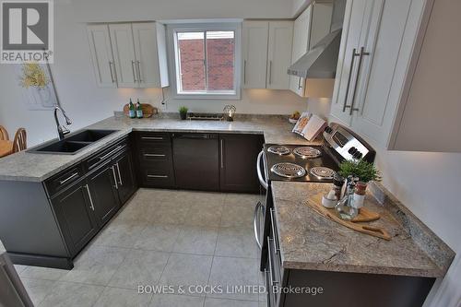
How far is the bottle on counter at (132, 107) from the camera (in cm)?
327.5
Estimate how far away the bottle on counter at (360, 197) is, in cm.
117.7
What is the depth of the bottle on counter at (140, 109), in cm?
324.3
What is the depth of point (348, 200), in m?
1.217
